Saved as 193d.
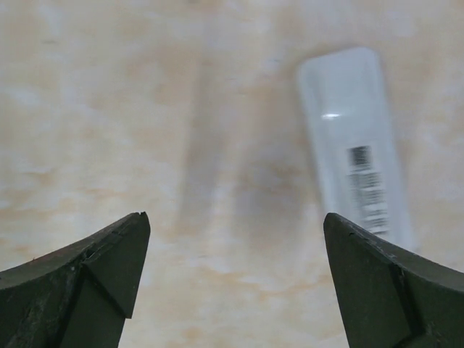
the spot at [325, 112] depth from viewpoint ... 7.9 in.
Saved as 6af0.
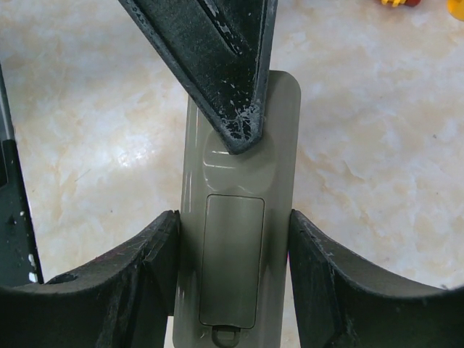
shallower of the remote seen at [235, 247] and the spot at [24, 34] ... The remote seen at [235, 247].
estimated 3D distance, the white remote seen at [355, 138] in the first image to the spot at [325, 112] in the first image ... 1.0 in.
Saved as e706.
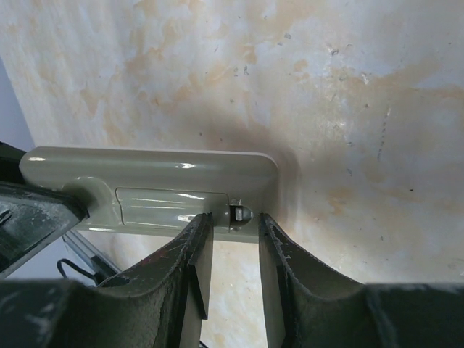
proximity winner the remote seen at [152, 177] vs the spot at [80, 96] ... The remote seen at [152, 177].
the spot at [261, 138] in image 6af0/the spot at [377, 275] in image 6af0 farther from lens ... The spot at [261, 138] in image 6af0.
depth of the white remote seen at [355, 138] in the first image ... 7.9 in.
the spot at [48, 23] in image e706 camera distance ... 12.2 in.
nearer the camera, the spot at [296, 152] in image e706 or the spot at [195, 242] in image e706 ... The spot at [195, 242] in image e706.
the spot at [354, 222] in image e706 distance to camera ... 5.3 in.
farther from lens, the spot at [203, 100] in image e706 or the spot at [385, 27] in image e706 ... The spot at [203, 100] in image e706.
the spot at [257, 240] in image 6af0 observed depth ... 5.0 in.
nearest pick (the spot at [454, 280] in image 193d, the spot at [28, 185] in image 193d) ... The spot at [454, 280] in image 193d.
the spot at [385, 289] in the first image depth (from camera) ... 3.3 in.
